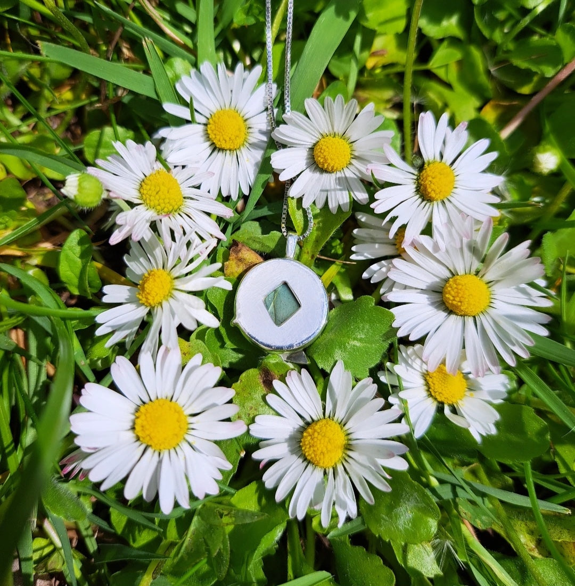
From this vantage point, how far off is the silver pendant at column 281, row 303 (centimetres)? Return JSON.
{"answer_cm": 11.6}

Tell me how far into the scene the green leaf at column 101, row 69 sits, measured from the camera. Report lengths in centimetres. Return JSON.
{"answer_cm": 11.8}

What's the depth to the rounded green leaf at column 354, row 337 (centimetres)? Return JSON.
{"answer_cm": 11.6}

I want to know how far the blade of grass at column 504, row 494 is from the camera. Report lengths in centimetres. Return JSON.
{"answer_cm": 11.5}

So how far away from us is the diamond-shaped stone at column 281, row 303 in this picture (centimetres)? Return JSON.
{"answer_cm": 11.6}

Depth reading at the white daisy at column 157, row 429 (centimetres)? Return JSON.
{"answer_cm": 10.4}

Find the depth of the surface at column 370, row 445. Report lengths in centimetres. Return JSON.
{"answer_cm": 10.9}

